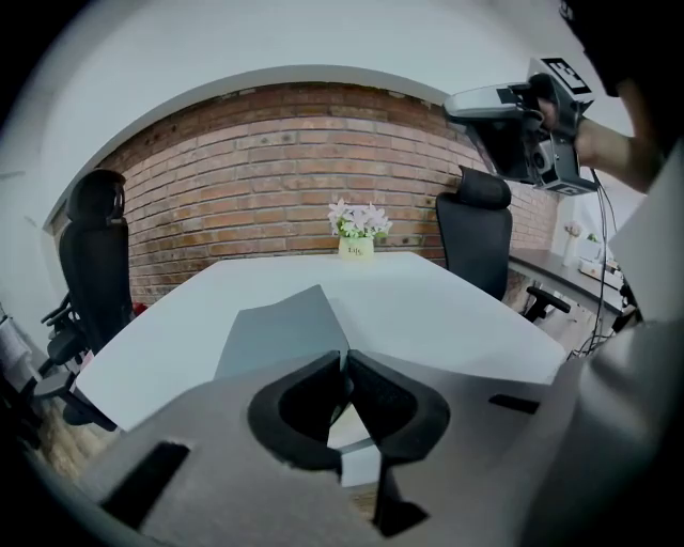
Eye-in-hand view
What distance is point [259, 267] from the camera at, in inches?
19.6 inches
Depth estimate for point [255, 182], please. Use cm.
53.4 centimeters
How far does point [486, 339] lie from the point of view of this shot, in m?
0.196 meters
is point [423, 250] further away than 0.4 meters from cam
Yes
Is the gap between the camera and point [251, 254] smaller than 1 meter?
Yes
